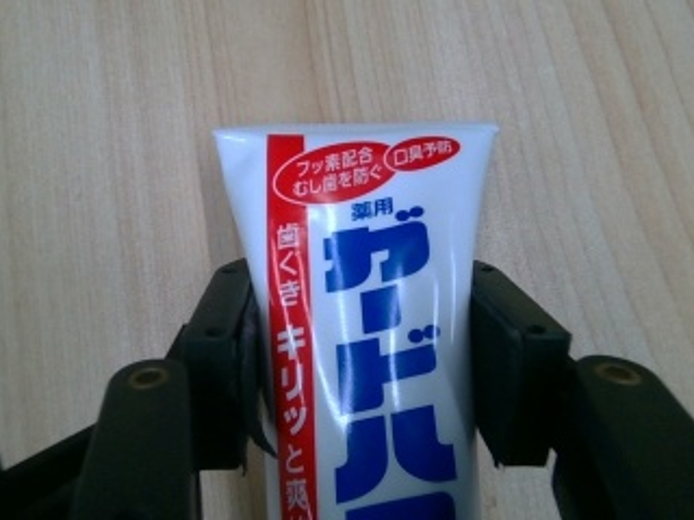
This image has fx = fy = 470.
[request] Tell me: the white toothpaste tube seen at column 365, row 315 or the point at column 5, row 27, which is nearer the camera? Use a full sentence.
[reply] Looking at the white toothpaste tube seen at column 365, row 315 and the point at column 5, row 27, what sits nearer the lens is the white toothpaste tube seen at column 365, row 315.
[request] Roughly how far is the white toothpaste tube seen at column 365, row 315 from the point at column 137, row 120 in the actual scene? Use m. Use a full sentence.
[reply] From the white toothpaste tube seen at column 365, row 315 to the point at column 137, row 120 it is 0.079 metres.
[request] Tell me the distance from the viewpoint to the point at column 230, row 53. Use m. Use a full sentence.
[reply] Seen from the camera, the point at column 230, row 53 lies at a depth of 0.118 metres.
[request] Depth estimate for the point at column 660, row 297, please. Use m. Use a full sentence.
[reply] The point at column 660, row 297 lies at roughly 0.122 metres from the camera.
